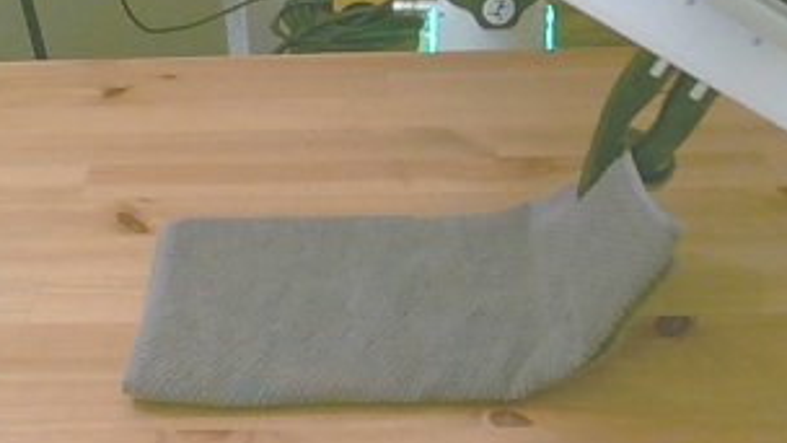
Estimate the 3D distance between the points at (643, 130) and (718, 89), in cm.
4.8
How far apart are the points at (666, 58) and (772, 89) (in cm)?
6.1
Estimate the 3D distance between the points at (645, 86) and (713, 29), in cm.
4.9
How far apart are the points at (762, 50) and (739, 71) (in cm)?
1.7
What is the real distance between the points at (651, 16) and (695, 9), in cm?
2.4
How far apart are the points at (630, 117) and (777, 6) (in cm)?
10.1
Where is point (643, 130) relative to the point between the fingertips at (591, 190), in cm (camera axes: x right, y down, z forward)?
2.4, -3.7, -2.7
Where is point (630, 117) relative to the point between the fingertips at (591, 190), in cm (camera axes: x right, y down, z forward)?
1.6, -4.5, -2.9
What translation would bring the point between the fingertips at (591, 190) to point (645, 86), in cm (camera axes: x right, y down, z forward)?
2.3, -6.3, -3.6
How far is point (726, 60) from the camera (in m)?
0.571
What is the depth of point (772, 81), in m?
0.572
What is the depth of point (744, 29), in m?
0.565
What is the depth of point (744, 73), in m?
0.572
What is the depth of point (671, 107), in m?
0.591
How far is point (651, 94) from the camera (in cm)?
59.0
